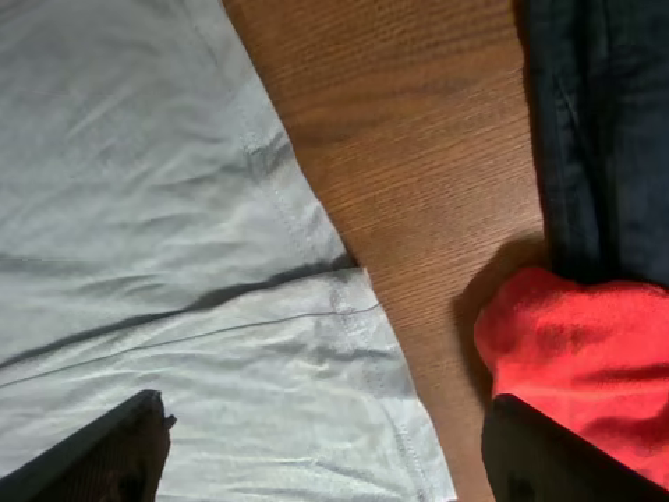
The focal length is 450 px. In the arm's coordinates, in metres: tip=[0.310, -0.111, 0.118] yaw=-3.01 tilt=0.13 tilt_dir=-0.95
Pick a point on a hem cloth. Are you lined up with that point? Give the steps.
Hem cloth: at (94, 209)
Spot straight below the gripper: (343, 241)
Error right in the image ≈ -0.121 m
Error up in the image ≈ 0.013 m
Image right, in the arm's axes = (cos(yaw), sin(yaw)) = (cos(-3.01), sin(-3.01)) = (-0.991, -0.131)
Image up, in the arm's axes = (-sin(yaw), cos(yaw)) = (0.131, -0.991)
Move = error right · image right + error up · image up = -0.121 · (-0.991, -0.131) + 0.013 · (0.131, -0.991) = (0.122, 0.003) m
Target = tip + move = (0.310, -0.111) + (0.122, 0.003) = (0.432, -0.108) m
Length of the move = √(0.122² + 0.003²) = 0.122 m
Lined up (within 0.02 m)? 0.122 ≥ 0.02, so no
